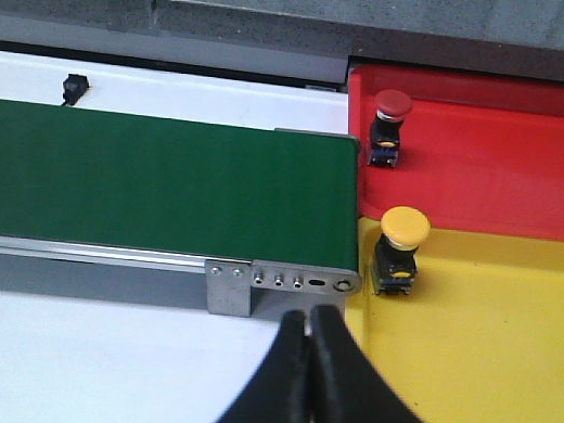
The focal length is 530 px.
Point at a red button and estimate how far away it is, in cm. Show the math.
Position in the image: (393, 102)
Edges: (376, 103), (411, 103)
Size in the image = 411 - 376 = 35 px
Actual size ≈ 3.4 cm
Depth = focal length · actual size / size in the image = 530 · 3.4 / 35 = 51.5 cm
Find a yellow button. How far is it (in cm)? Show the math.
Position in the image: (405, 227)
Edges: (388, 210), (420, 242)
Size in the image = √((420 - 388)² + (242 - 210)²) = 45 px
Actual size ≈ 3.6 cm
Depth = focal length · actual size / size in the image = 530 · 3.6 / 45 = 42.4 cm
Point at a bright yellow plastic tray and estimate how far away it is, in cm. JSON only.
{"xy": [518, 346], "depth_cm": 42.9}
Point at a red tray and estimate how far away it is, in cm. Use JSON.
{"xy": [503, 156], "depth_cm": 59.2}
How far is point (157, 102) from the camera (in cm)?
61.3
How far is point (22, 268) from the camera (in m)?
0.442
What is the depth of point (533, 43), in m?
0.584
